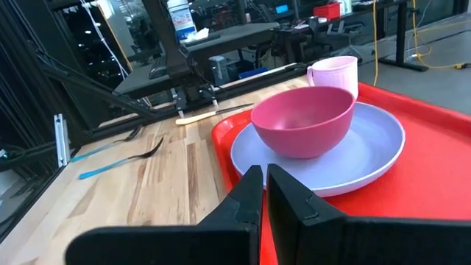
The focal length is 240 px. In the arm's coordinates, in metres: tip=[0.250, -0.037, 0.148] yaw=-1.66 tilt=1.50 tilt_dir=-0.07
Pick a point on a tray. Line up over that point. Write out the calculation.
Tray: pixel (412, 192)
Spot straight below the gripper: below the picture
Offset right in the picture ≈ 0.151 m
Offset up in the picture ≈ 0.129 m
Picture right, in the arm's axes = (cos(yaw), sin(yaw)) = (cos(-1.66), sin(-1.66)) = (-0.089, -0.996)
Picture up, in the arm's axes = (-sin(yaw), cos(yaw)) = (0.996, -0.089)
Move = offset right · picture right + offset up · picture up = 0.151 · (-0.089, -0.996) + 0.129 · (0.996, -0.089) = (0.115, -0.162) m
Target = tip + move = (0.250, -0.037) + (0.115, -0.162) = (0.365, -0.199) m
Length of the move = √(0.115² + (-0.162)²) = 0.199 m
Lined up to begin with (within 0.02 m)? 0.199 ≥ 0.02, so no
